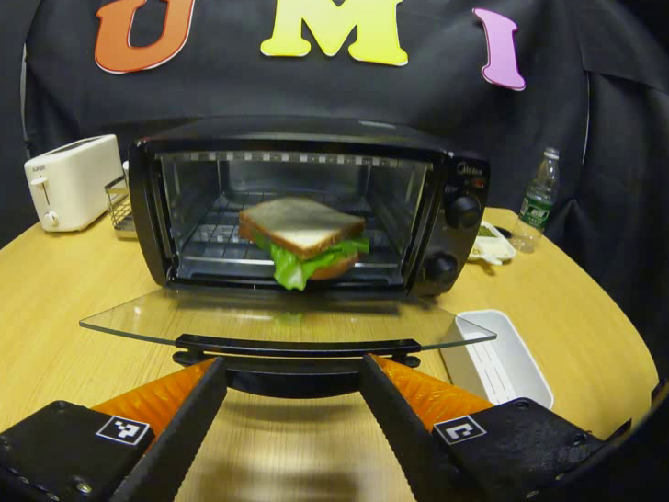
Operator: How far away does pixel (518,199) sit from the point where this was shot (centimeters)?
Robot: around 74.6 cm
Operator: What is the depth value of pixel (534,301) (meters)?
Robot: around 0.338 m
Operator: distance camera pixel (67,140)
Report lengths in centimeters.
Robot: around 45.7 cm
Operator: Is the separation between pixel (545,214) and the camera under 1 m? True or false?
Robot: true
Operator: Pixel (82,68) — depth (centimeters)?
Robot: around 36.3 cm
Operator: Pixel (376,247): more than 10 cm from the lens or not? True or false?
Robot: true
